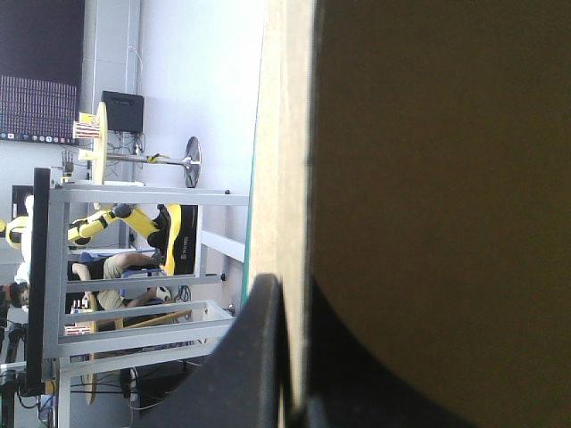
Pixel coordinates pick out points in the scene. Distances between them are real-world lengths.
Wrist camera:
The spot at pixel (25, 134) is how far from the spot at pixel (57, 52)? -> about 875 millimeters
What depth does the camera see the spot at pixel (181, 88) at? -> about 3796 millimeters
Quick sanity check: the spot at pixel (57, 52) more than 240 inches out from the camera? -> no
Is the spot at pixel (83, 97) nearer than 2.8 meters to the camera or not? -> no
